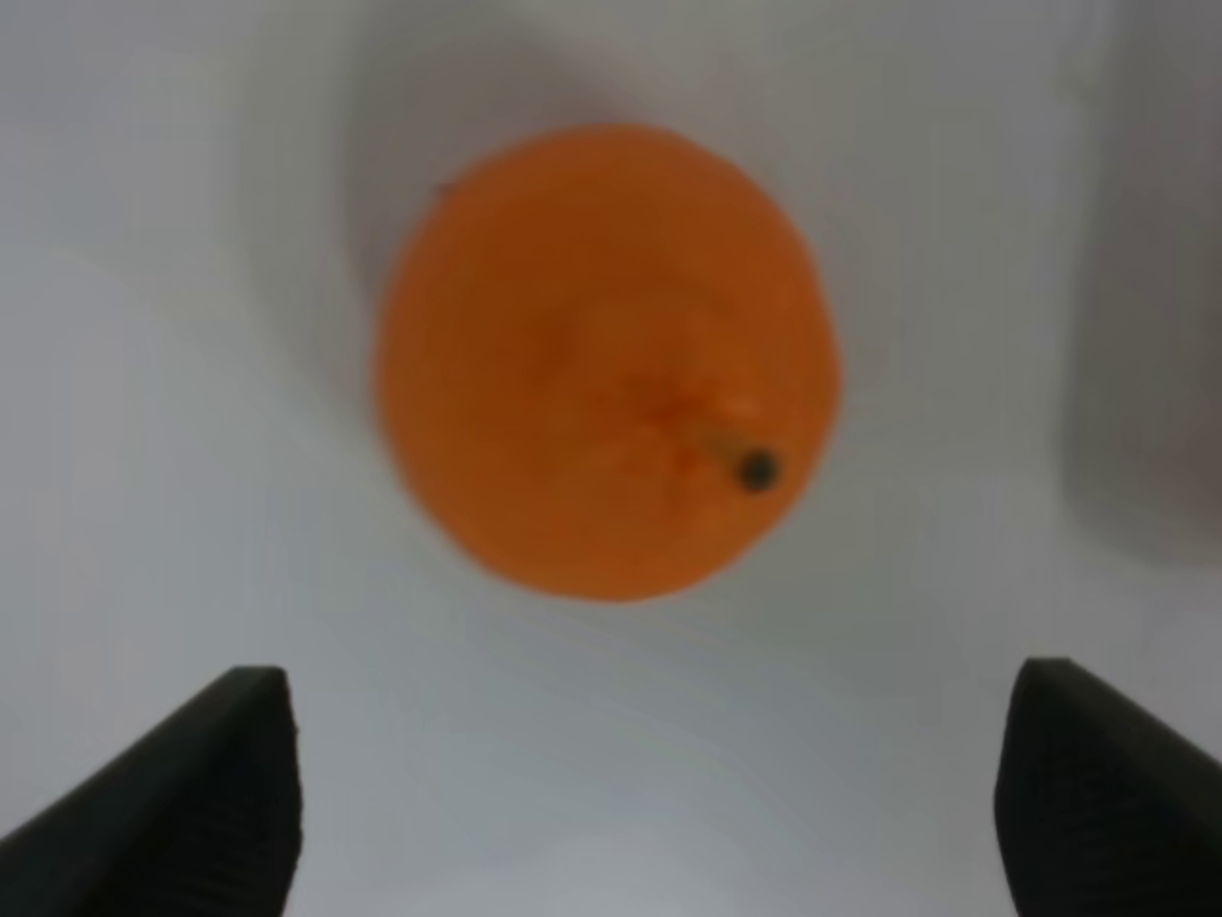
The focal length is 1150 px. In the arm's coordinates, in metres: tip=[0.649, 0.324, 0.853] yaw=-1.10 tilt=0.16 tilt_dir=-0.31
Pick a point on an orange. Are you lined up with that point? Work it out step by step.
Orange: at (604, 335)
Spot straight below the gripper: (591, 529)
Error right in the image: about 0.003 m
Error up in the image: about 0.031 m
Image right, in the arm's axes = (cos(yaw), sin(yaw)) = (cos(-1.10), sin(-1.10)) = (0.454, -0.891)
Image up, in the arm's axes = (-sin(yaw), cos(yaw)) = (0.891, 0.454)
Move = error right * image right + error up * image up = 0.003 * (0.454, -0.891) + 0.031 * (0.891, 0.454) = (0.029, 0.011) m
Target = tip + move = (0.649, 0.324) + (0.029, 0.011) = (0.678, 0.335) m
Length of the move = sqrt(0.029^2 + 0.011^2) = 0.031 m
Lined up (within 0.02 m)? 0.031 >= 0.02, so no
